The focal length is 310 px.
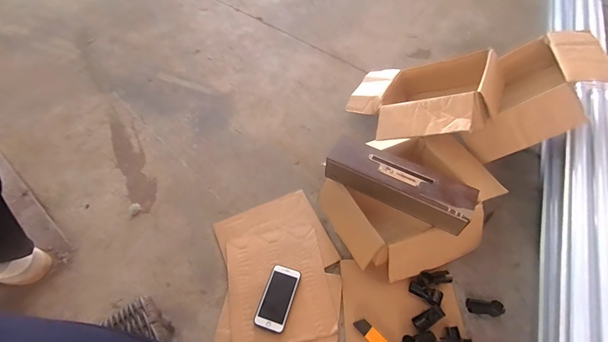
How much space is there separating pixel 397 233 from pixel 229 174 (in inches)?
22.73

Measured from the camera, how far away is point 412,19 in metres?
1.69

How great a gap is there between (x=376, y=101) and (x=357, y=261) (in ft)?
2.06

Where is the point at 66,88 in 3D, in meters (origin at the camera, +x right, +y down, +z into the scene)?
(-1.029, -0.360, 1.325)

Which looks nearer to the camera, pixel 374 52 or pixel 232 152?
pixel 232 152

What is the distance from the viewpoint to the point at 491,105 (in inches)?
40.21

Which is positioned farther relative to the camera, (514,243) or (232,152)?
(232,152)

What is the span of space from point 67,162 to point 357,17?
1551 mm

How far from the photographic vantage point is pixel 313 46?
1540 mm

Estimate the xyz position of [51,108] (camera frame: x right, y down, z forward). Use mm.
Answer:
(-1040, -258, 1256)

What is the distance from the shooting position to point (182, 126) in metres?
1.18

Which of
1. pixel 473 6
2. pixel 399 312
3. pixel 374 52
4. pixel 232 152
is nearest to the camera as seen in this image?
pixel 399 312

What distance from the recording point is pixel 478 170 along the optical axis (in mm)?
947

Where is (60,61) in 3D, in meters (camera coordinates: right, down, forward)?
(-1.153, -0.521, 1.448)

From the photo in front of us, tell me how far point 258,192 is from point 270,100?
0.47 metres

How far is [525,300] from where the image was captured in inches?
31.90

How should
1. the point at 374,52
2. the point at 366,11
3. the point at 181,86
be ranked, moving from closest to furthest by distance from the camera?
the point at 181,86
the point at 374,52
the point at 366,11

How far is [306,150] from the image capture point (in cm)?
111.5

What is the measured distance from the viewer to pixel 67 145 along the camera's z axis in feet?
3.70

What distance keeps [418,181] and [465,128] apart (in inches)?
10.00

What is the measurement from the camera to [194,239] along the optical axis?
90.4 cm

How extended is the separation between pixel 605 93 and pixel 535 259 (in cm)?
68.1

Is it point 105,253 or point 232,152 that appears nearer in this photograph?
point 105,253
